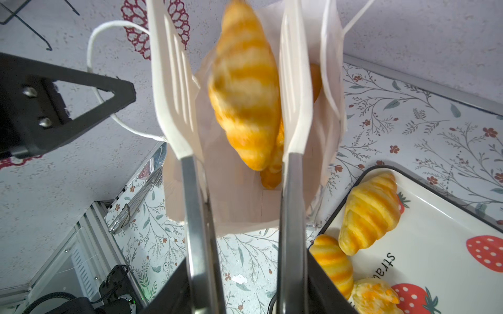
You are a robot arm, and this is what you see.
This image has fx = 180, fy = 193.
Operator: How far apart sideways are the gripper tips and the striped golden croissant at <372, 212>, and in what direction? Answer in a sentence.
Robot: I'd say 19.5 cm to the right.
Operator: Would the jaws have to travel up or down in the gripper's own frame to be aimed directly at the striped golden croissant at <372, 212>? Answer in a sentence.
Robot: To aim directly at the striped golden croissant at <372, 212>, the end effector must shift, in its own frame, down.
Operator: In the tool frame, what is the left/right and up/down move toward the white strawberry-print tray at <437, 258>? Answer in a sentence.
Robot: It's 29.9 cm to the right and 17.7 cm down.
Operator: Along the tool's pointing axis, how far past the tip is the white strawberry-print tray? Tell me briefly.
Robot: Approximately 11.2 cm.
